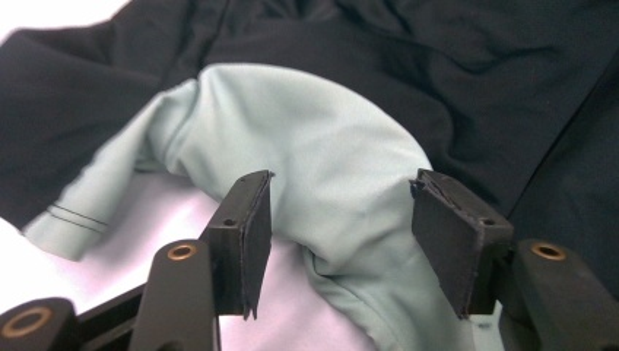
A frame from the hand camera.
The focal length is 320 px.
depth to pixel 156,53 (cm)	18
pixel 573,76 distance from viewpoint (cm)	17
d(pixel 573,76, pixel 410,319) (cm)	17
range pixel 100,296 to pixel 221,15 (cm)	17
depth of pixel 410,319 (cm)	10
